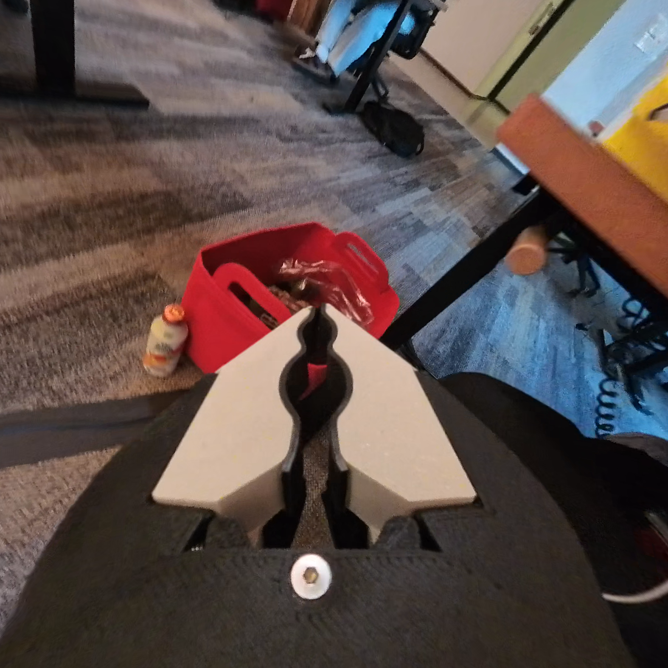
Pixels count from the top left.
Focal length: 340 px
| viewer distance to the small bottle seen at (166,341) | 61.3 cm |
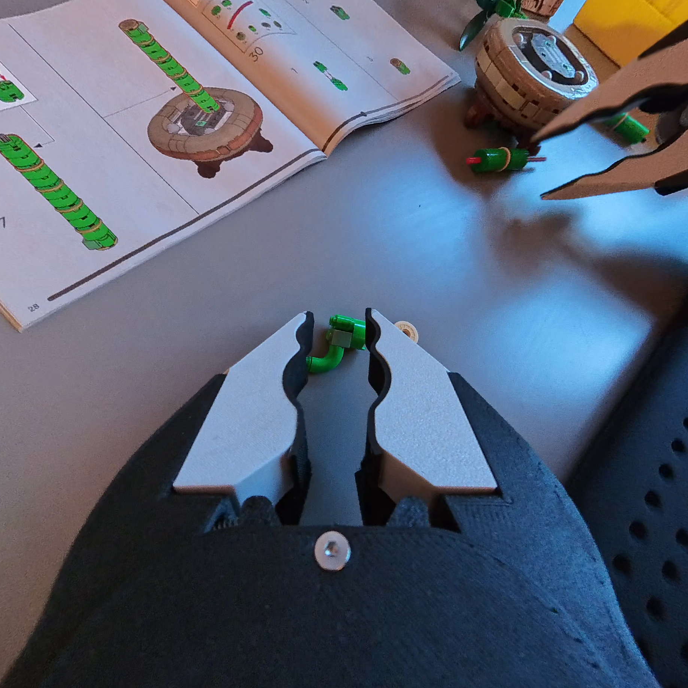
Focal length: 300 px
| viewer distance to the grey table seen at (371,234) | 19.9 cm |
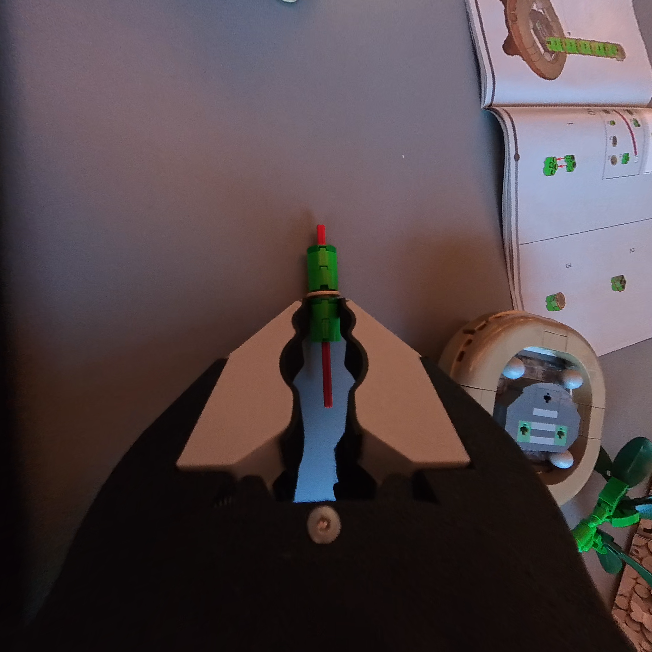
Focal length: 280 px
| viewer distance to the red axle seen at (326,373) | 14.6 cm |
